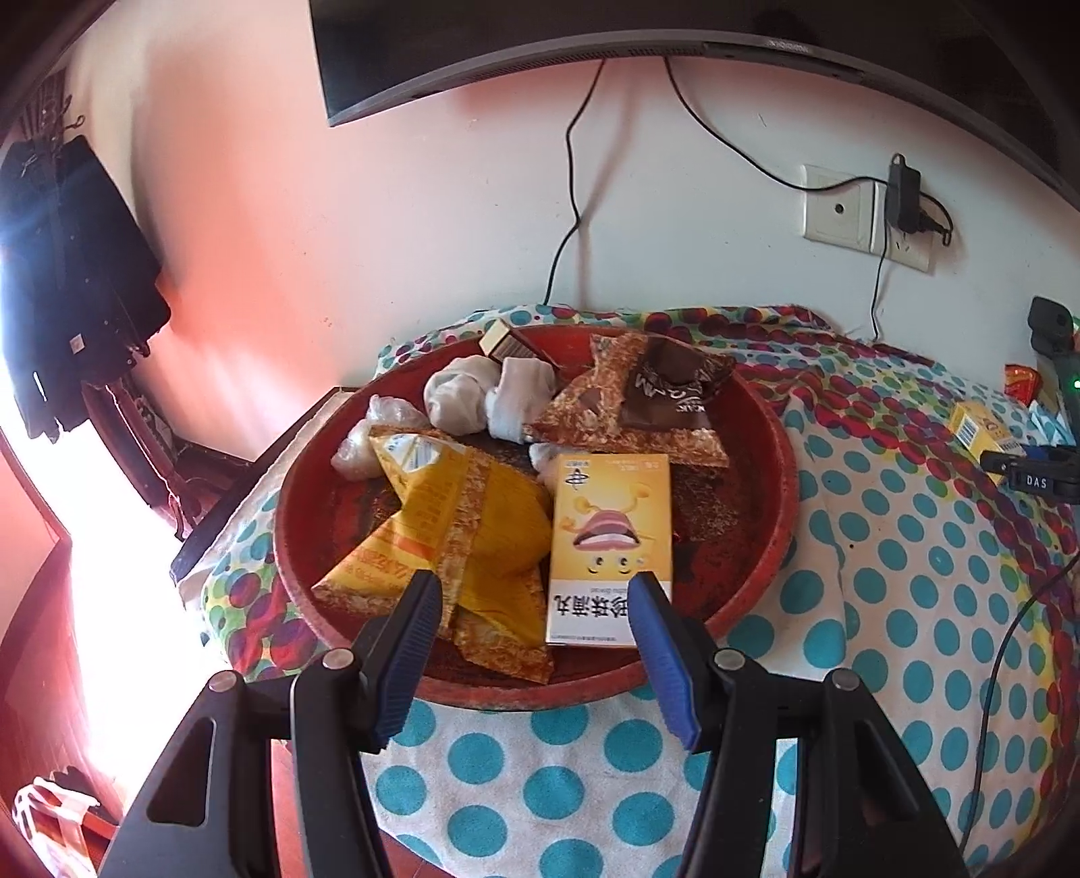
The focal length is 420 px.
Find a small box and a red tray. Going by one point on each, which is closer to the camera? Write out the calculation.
Small box: pixel (613, 501), depth ≈ 17.4 cm
Red tray: pixel (324, 513), depth ≈ 25.8 cm
Comparison: 17.4 < 25.8
Answer: small box
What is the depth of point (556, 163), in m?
0.370
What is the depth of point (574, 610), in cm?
15.7
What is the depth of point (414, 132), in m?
0.383
